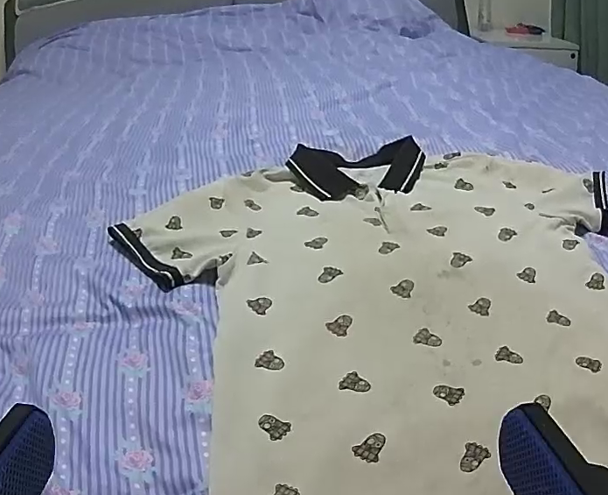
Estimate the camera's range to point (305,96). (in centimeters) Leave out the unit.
88.8

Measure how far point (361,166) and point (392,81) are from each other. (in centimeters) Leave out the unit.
37.5

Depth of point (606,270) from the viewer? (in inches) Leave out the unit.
17.7

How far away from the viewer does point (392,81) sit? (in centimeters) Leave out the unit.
94.7

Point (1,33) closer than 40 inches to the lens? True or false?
false

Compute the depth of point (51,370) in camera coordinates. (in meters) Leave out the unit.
0.374

